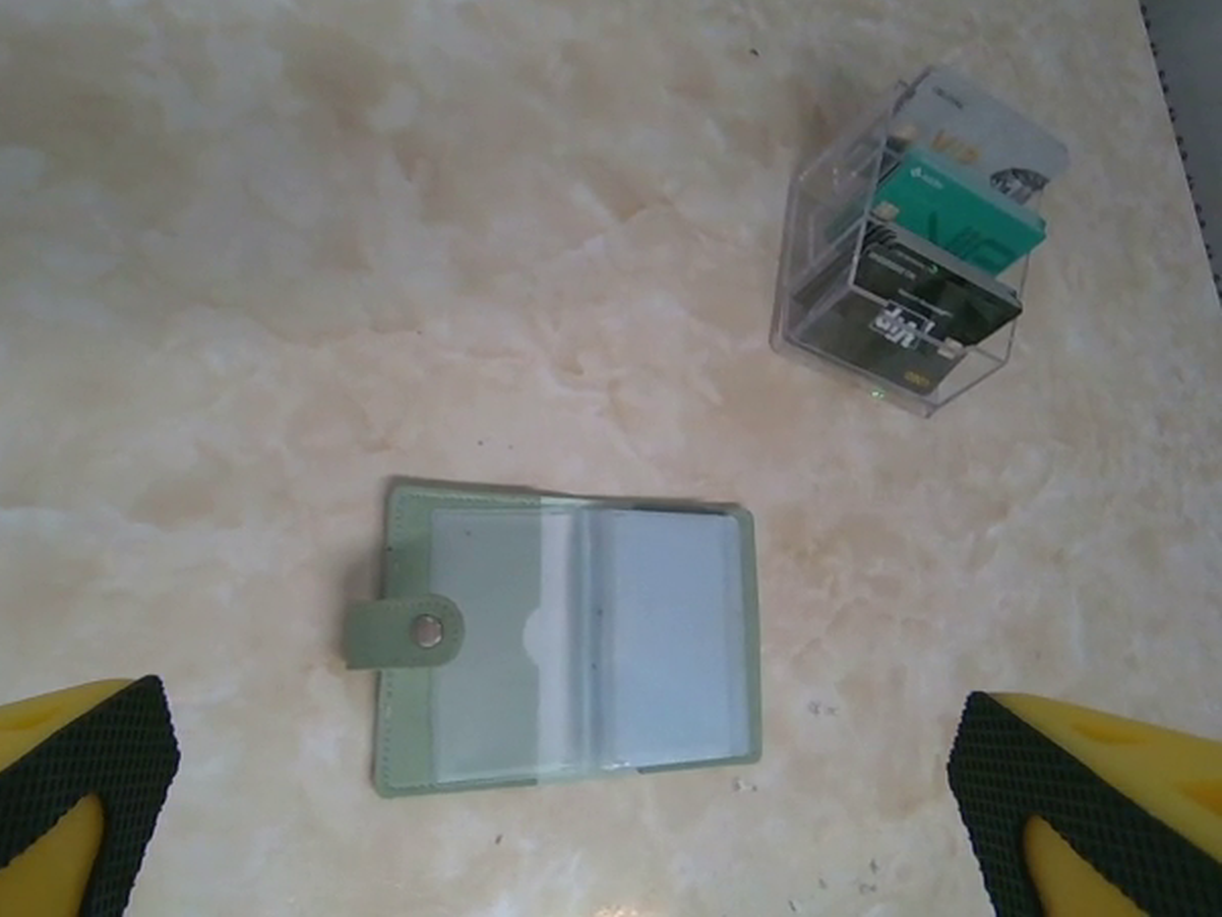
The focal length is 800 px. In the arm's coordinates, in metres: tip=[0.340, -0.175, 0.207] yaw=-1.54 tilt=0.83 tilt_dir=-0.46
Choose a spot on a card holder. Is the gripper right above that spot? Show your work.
Card holder: pixel (600, 657)
Spot straight below the gripper: (291, 668)
Gap right in the image ≈ 0.111 m
Gap up in the image ≈ 0.004 m
Image right, in the arm's axes = (cos(yaw), sin(yaw)) = (cos(-1.54), sin(-1.54)) = (0.031, -1.000)
Image up, in the arm's axes = (-sin(yaw), cos(yaw)) = (1.000, 0.031)
Move = gap right * image right + gap up * image up = 0.111 * (0.031, -1.000) + 0.004 * (1.000, 0.031) = (0.007, -0.111) m
Goal = tip + move = (0.340, -0.175) + (0.007, -0.111) = (0.347, -0.286) m
Length of the move = sqrt(0.007^2 + (-0.111)^2) = 0.111 m
Lined up (within 0.02 m)? 0.111 >= 0.02, so no
